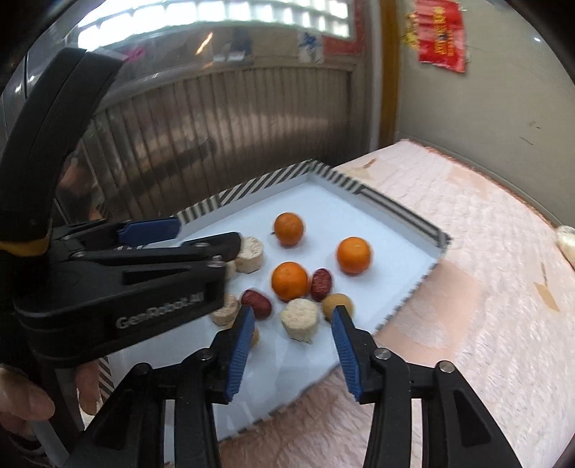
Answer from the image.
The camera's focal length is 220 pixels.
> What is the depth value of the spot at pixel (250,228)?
258 mm
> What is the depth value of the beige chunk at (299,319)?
155 mm
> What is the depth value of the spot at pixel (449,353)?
137 mm
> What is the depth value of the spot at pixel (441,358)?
136 mm
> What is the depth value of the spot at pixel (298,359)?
151 mm
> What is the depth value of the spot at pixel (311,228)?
250 mm
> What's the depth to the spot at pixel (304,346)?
158 mm
